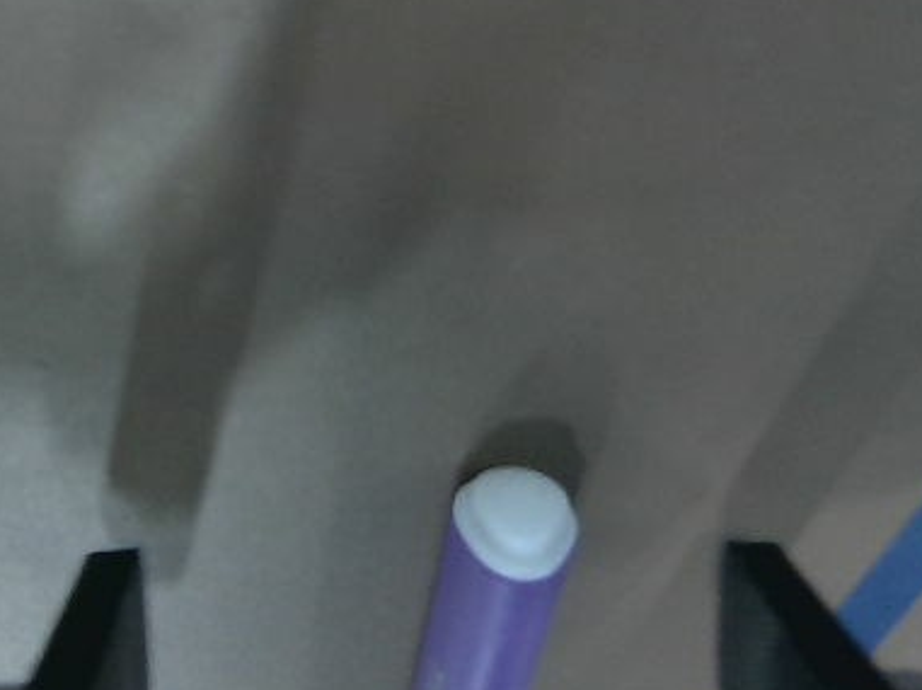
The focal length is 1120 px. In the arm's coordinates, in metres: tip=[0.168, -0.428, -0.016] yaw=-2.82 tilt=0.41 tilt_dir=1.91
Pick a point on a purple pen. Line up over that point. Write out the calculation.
Purple pen: at (509, 548)
Spot straight below the gripper: (427, 586)
Gap right in the picture ≈ 0.008 m
Gap up in the picture ≈ 0.025 m
Picture right, in the arm's axes = (cos(yaw), sin(yaw)) = (cos(-2.82), sin(-2.82)) = (-0.949, -0.316)
Picture up, in the arm's axes = (-sin(yaw), cos(yaw)) = (0.316, -0.949)
Move = gap right × picture right + gap up × picture up = 0.008 × (-0.949, -0.316) + 0.025 × (0.316, -0.949) = (0.000, -0.026) m
New position = tip + move = (0.168, -0.428) + (0.000, -0.026) = (0.168, -0.454) m
Distance to move = √(0.000² + (-0.026)²) = 0.026 m
Lined up to begin with (within 0.02 m)? 0.026 ≥ 0.02, so no
